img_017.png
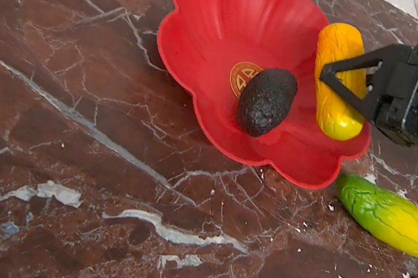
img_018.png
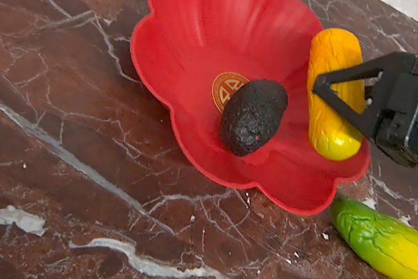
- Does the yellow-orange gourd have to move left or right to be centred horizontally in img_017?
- Left.
